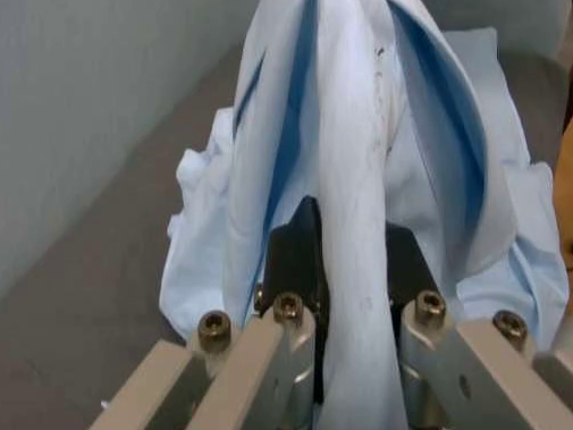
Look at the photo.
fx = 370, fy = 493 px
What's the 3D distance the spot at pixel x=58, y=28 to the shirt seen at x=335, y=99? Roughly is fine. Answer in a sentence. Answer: The distance separating the spot at pixel x=58, y=28 and the shirt seen at x=335, y=99 is roughly 21 inches.
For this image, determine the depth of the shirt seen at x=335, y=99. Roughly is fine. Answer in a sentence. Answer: The distance between the camera and the shirt seen at x=335, y=99 comes out to 5 inches.
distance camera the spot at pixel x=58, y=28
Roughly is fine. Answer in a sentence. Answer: The distance between the lens and the spot at pixel x=58, y=28 is 20 inches.
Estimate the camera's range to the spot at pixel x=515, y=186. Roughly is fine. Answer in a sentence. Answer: The spot at pixel x=515, y=186 is at a depth of 19 inches.
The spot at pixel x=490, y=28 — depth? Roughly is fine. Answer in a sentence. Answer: In this image, the depth of the spot at pixel x=490, y=28 is roughly 23 inches.
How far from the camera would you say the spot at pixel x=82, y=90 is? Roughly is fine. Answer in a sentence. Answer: Looking through the camera, the spot at pixel x=82, y=90 is about 21 inches away.
